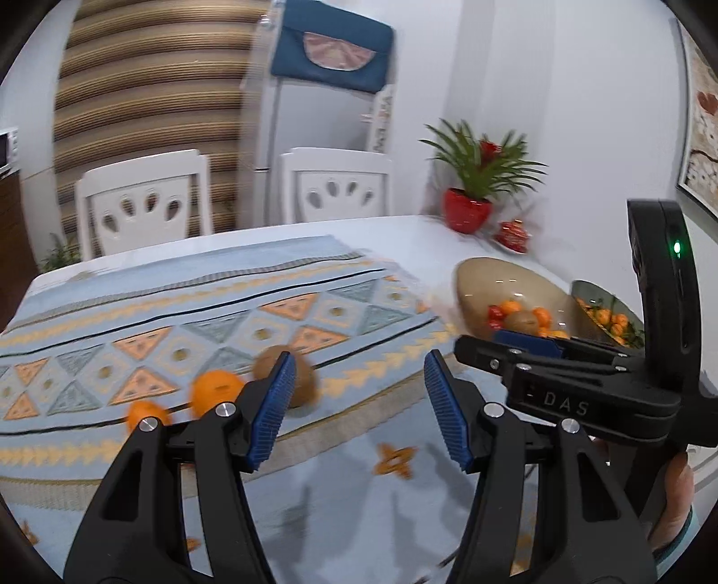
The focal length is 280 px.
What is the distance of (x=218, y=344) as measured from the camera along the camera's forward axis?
276 millimetres

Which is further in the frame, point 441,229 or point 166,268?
point 441,229

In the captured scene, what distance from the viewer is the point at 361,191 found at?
0.801 m

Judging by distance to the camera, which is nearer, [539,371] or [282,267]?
[539,371]

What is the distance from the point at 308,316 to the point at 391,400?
0.146 meters

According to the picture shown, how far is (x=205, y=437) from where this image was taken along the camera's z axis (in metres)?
0.060

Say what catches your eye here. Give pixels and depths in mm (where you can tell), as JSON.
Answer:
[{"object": "smaller orange", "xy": [144, 413]}, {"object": "brown kiwi", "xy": [301, 383]}, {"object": "patterned blue cloth", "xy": [224, 315], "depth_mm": 313}]

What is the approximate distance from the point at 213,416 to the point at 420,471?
0.660 feet

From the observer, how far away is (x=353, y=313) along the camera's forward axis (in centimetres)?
36.3

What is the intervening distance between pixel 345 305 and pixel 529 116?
32.33 inches

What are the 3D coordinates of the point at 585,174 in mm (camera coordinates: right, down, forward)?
(639, -320, 537)

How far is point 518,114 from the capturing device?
0.646 metres

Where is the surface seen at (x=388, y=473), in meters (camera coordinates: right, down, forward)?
(0.025, 0.156, 0.195)

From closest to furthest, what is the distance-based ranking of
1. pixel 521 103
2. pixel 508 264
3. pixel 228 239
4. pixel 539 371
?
pixel 539 371, pixel 508 264, pixel 228 239, pixel 521 103

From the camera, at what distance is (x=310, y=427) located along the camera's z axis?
0.731 feet

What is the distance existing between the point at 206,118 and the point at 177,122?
0.603 feet

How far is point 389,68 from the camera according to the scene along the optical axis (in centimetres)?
99.3

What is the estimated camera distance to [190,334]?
0.275 metres
